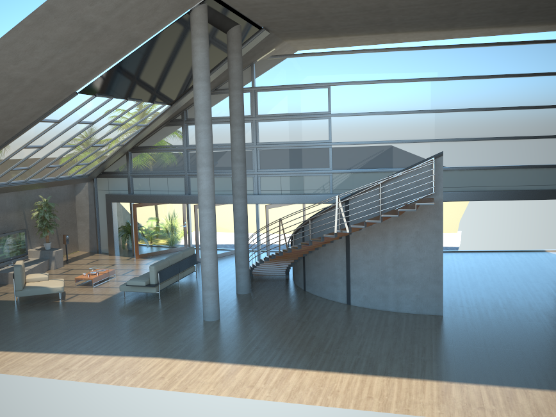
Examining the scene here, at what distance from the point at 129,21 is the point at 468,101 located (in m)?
10.8

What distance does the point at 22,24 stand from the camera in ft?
30.1

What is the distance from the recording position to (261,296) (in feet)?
48.4

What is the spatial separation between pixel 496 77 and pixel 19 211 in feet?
51.8

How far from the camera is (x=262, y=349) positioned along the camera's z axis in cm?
1093

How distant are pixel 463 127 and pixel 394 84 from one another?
2481 mm

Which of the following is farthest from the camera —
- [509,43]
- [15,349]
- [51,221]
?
[51,221]

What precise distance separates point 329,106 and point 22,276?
10.2 m

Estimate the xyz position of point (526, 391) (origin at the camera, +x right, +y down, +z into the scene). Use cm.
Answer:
(383, 281, 892)

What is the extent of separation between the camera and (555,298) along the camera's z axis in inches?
549

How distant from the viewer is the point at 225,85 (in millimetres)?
18628

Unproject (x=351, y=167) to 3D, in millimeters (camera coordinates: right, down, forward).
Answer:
(2319, -1299, 18055)

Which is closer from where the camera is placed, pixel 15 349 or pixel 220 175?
pixel 15 349

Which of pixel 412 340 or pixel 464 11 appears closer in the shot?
pixel 412 340

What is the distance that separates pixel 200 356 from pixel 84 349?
7.91 ft

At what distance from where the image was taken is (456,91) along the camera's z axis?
17.5m

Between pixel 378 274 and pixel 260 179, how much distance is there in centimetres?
666

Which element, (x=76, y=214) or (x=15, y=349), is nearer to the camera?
(x=15, y=349)

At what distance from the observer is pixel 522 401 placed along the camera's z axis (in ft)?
28.1

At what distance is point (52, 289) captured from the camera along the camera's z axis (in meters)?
14.6

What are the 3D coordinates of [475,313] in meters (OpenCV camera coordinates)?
(4.41, 2.35, 12.87)

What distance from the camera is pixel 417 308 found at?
12896 mm

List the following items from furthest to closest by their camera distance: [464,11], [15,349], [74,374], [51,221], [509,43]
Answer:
[51,221] → [509,43] → [464,11] → [15,349] → [74,374]
